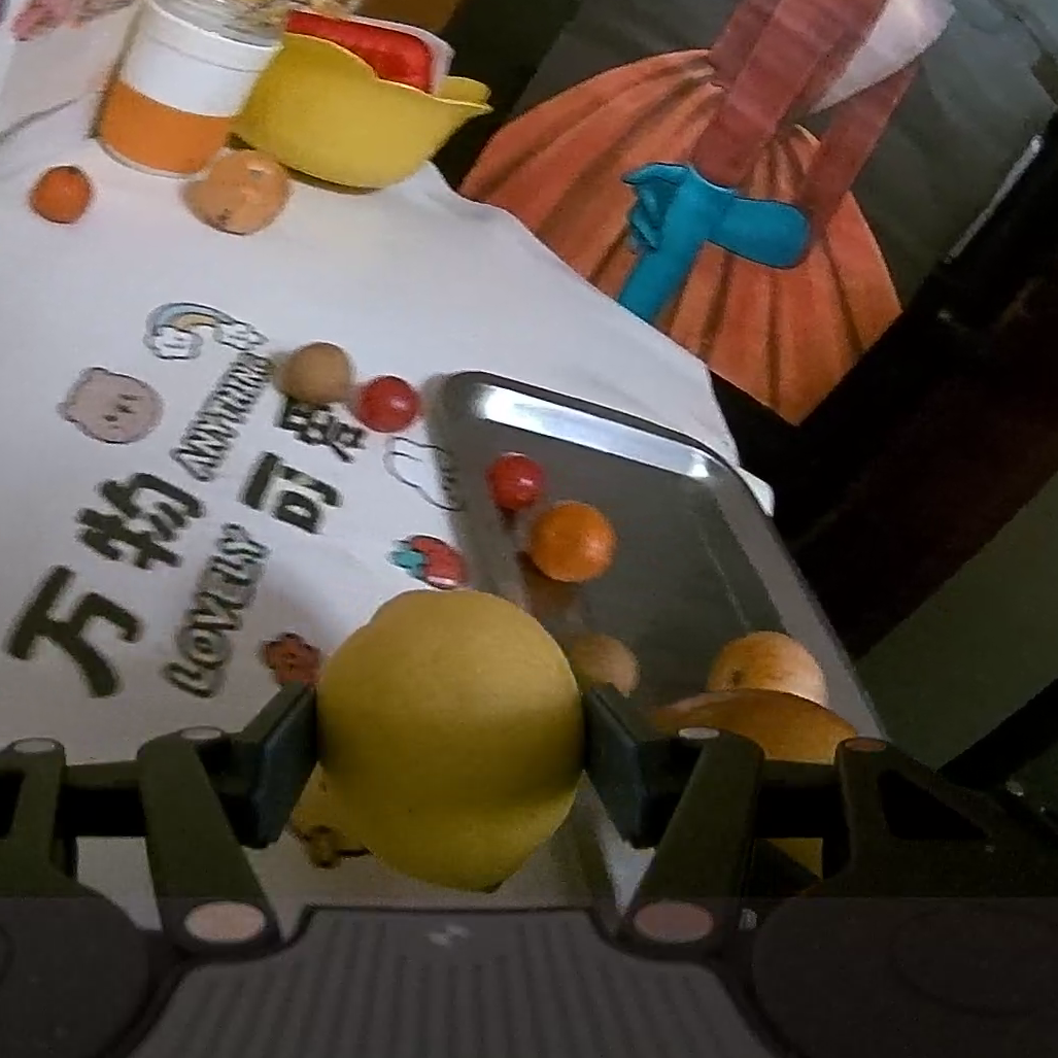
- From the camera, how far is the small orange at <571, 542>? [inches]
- 11.4 in
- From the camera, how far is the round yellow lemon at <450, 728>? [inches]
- 5.2 in
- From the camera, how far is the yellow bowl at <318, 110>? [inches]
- 16.5 in
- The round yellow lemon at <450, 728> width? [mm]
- 49 mm
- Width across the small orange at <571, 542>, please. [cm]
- 3.4 cm
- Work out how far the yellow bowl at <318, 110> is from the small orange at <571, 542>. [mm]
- 316 mm
